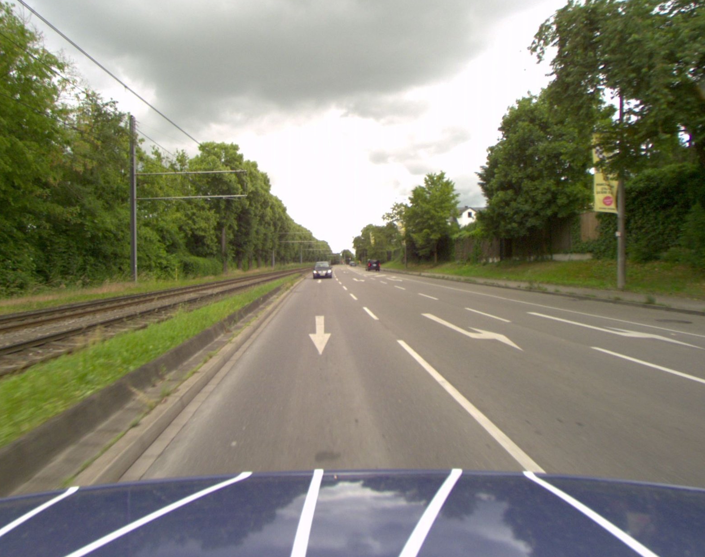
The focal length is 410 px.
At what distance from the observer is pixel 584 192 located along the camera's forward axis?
88.1 ft

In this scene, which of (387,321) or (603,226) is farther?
(603,226)

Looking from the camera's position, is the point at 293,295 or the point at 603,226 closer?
the point at 293,295

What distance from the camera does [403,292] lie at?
1942 cm

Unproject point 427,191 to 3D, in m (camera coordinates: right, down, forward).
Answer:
(9.73, -11.60, 55.17)

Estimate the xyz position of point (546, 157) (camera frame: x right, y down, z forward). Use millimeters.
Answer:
(11985, -7629, 26479)

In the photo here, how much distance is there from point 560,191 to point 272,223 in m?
51.6

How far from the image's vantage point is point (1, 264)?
658 inches

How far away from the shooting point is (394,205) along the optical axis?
78518 millimetres

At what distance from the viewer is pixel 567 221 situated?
28.5 meters

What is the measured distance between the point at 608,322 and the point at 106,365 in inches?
436

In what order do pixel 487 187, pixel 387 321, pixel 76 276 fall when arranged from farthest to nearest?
pixel 487 187 → pixel 76 276 → pixel 387 321

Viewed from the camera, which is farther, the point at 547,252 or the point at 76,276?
the point at 547,252

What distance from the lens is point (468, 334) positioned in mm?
8859

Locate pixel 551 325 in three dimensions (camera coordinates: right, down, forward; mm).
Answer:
(4590, 1071, 10059)

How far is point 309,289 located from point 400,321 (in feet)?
46.2

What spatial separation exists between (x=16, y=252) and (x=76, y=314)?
245 inches

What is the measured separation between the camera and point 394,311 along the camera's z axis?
1250 cm

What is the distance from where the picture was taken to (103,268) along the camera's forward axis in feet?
79.4

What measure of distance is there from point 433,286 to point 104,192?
2060 centimetres

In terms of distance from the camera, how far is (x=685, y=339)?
338 inches

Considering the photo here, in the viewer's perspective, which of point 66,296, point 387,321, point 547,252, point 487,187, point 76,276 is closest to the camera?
point 387,321

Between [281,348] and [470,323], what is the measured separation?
4.70 meters
